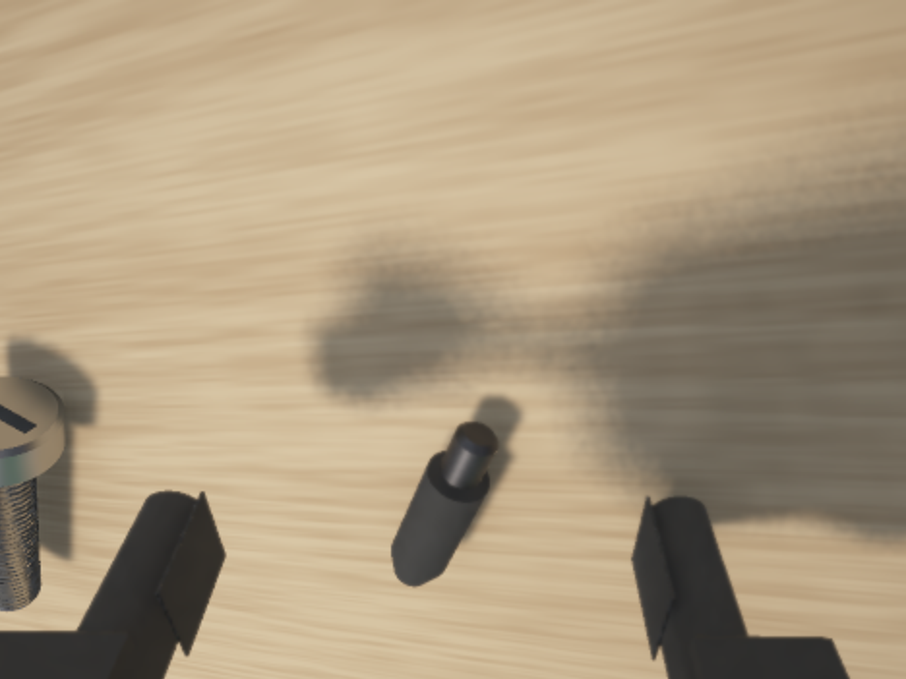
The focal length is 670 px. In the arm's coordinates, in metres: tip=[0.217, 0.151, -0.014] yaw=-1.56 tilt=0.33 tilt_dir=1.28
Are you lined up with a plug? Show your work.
Plug: pixel (444, 505)
Spot straight below the gripper: (444, 496)
Gap right in the picture ~ 0.000 m
Gap up in the picture ~ -0.002 m
Picture right, in the arm's axes = (cos(yaw), sin(yaw)) = (cos(-1.56), sin(-1.56)) = (0.011, -1.000)
Picture up, in the arm's axes = (-sin(yaw), cos(yaw)) = (1.000, 0.011)
Move = gap right * picture right + gap up * picture up = 0.000 * (0.011, -1.000) + (-0.002) * (1.000, 0.011) = (-0.002, 0.000) m
Target = tip + move = (0.217, 0.151) + (-0.002, 0.000) = (0.215, 0.151) m
Distance to move = sqrt((-0.002)**2 + 0.000**2) = 0.002 m
Lined up (within 0.02 m)? 0.002 < 0.02, so yes
